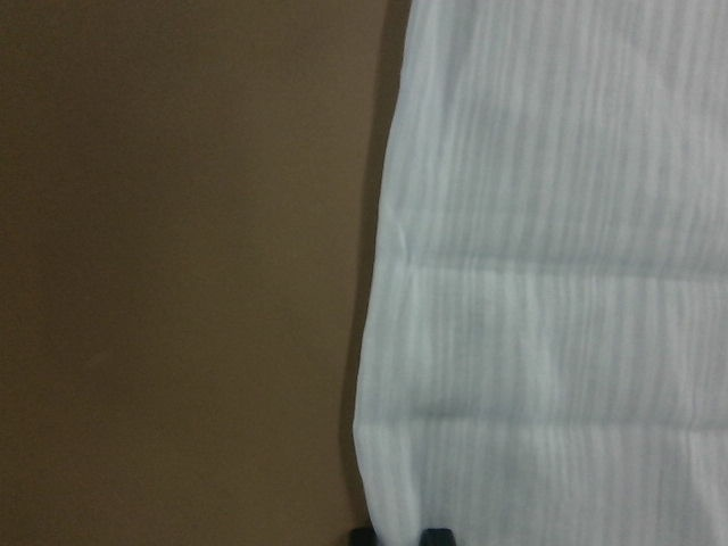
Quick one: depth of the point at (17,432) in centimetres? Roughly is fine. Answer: 15 cm
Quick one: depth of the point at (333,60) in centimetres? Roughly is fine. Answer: 15 cm
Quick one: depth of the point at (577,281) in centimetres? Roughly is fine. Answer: 15 cm
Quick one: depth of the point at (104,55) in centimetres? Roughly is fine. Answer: 15 cm
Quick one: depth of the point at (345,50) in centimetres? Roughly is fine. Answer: 15 cm
